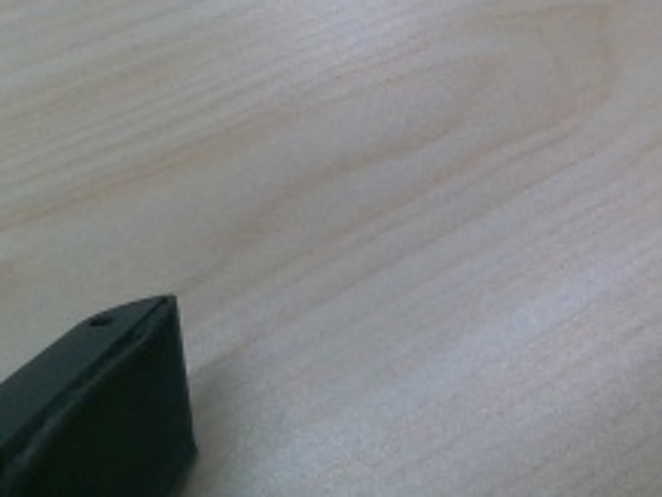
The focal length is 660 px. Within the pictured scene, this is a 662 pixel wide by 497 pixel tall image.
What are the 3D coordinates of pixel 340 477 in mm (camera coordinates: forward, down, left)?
(96, 34, -1)

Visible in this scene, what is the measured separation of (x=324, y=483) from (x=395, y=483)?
10 mm

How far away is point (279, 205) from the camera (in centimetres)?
12.2

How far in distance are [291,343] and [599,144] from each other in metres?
0.068

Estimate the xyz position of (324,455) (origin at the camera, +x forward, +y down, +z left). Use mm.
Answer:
(98, 31, 1)

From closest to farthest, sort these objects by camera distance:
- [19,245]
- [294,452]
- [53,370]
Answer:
1. [53,370]
2. [294,452]
3. [19,245]

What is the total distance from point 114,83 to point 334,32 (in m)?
0.046

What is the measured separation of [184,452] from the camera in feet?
0.317

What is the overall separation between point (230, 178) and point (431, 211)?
38mm

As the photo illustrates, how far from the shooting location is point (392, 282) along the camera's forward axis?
0.112m

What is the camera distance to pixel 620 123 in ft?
0.403

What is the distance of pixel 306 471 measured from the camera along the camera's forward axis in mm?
98

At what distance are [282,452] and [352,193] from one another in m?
0.048

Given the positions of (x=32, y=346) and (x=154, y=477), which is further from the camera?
(x=32, y=346)

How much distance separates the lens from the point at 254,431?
102 millimetres

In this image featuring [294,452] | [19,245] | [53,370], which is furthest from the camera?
[19,245]

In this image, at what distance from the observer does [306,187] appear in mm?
124

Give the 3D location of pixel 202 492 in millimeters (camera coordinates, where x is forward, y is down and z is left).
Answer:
(98, 36, 18)

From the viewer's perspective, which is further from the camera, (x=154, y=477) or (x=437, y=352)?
(x=437, y=352)

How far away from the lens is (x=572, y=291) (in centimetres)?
10.7

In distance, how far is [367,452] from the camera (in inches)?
3.85

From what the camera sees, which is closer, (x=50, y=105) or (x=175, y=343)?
(x=175, y=343)

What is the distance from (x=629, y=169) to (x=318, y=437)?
7.4 cm
